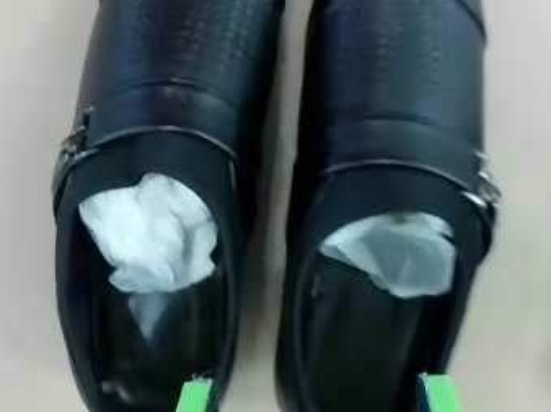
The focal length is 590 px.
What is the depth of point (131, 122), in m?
0.197
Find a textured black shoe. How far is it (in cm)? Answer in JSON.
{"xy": [388, 144], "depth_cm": 20.5}
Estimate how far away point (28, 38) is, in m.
0.268
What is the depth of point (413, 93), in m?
0.218
